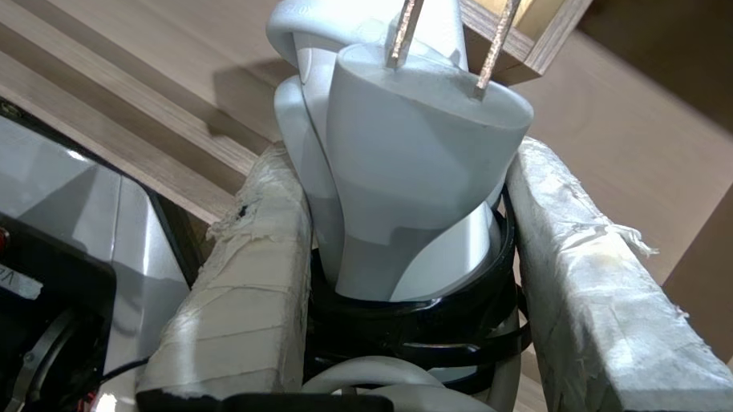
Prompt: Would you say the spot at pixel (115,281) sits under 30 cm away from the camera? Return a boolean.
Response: False

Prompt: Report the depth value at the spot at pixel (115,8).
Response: Roughly 41.5 cm

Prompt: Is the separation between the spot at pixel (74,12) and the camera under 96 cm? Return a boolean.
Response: True

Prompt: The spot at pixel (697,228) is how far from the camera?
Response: Roughly 48.2 cm

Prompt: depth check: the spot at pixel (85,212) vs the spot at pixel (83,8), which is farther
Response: The spot at pixel (85,212)

